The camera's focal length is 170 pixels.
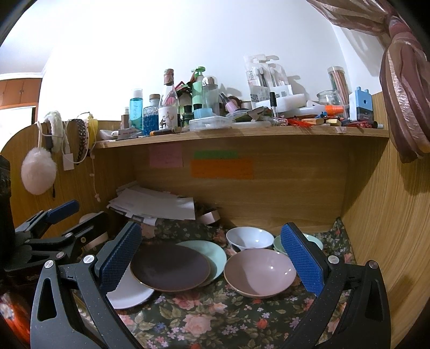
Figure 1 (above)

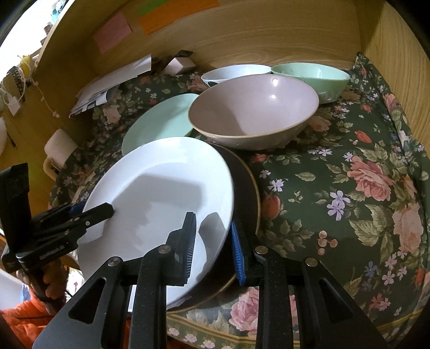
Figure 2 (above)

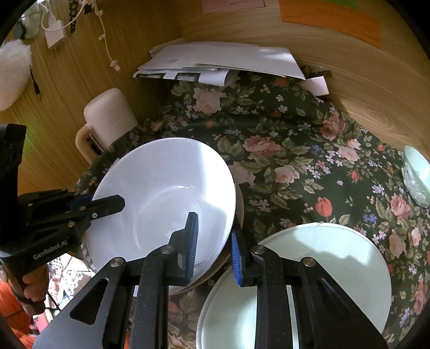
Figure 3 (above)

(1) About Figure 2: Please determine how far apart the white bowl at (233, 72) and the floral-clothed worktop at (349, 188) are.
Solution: Straight line: 33.9cm.
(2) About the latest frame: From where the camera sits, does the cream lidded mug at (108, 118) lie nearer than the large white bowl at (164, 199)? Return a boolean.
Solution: false
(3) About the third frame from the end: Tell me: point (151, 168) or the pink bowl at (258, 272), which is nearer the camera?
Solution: The closer one is the pink bowl at (258, 272).
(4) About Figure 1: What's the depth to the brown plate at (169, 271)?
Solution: Maybe 35.8cm.
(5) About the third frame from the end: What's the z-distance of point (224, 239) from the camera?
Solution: 49.8cm or so.
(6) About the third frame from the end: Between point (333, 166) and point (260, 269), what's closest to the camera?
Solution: Looks like point (260, 269).
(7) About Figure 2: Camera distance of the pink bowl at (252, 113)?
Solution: Its depth is about 22.6cm.
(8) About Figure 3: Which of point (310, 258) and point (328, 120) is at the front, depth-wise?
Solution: Looks like point (310, 258).
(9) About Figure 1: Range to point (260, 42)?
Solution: 39.5cm.
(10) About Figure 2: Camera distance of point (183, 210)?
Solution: 15.3cm from the camera.
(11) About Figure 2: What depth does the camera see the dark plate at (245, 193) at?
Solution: 13.7cm or so.
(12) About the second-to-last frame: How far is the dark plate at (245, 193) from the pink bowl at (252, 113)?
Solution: 14.4cm
